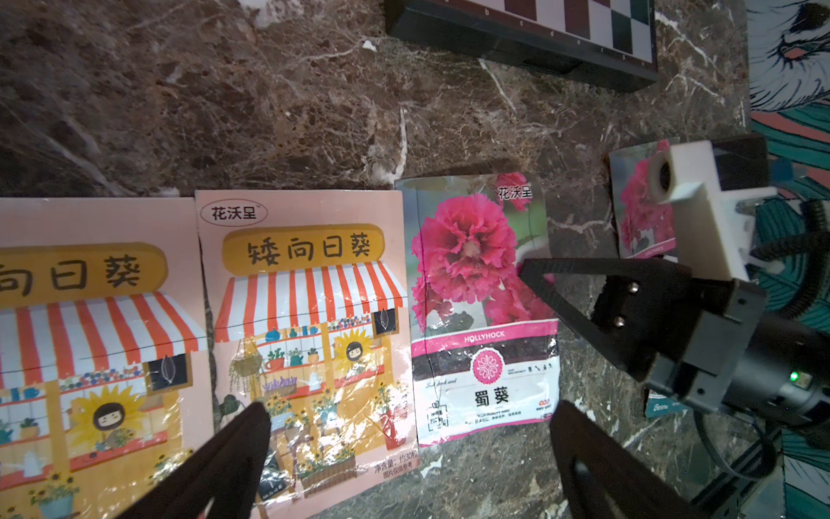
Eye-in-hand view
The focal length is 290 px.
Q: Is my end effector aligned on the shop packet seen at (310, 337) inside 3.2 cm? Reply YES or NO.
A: NO
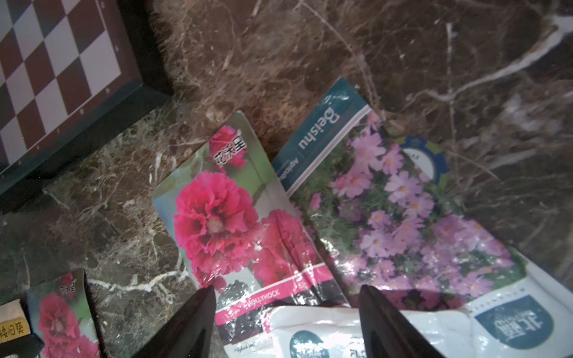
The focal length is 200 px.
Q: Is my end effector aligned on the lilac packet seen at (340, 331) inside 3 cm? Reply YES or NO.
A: NO
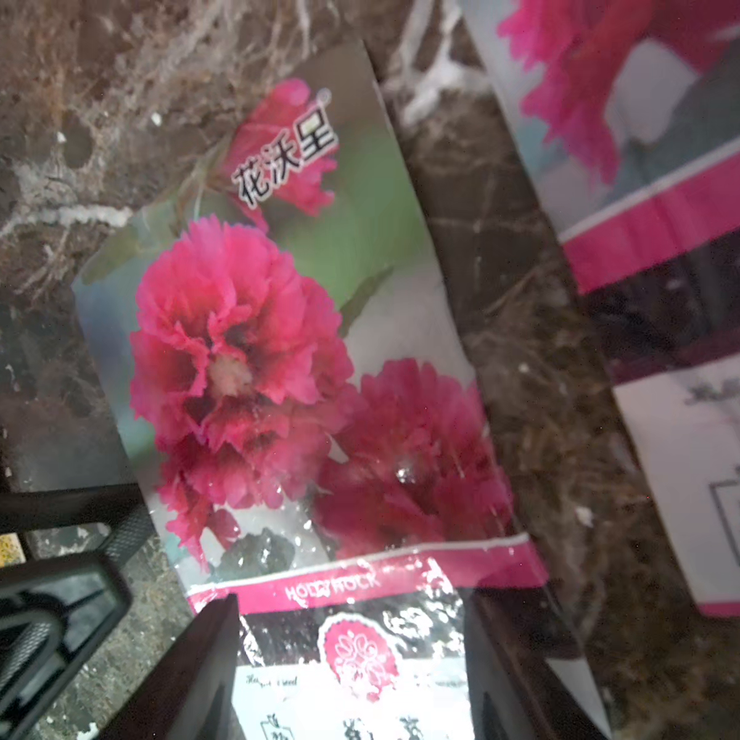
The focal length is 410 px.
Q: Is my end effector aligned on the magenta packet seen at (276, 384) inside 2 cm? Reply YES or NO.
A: NO
